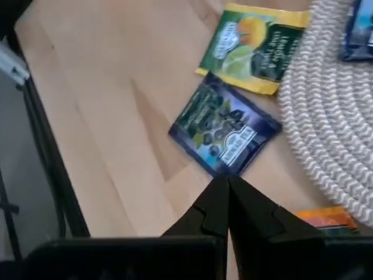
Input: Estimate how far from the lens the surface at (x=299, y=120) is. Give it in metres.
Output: 0.168 m from the camera.
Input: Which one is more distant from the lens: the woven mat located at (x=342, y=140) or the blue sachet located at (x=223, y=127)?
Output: The blue sachet is more distant.
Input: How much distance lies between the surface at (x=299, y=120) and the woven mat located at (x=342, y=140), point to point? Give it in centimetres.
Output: About 2.9 cm apart.
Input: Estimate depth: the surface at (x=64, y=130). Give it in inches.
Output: Looks like 12.0 in.
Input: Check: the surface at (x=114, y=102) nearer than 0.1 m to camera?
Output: No
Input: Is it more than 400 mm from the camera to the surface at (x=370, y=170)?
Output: No
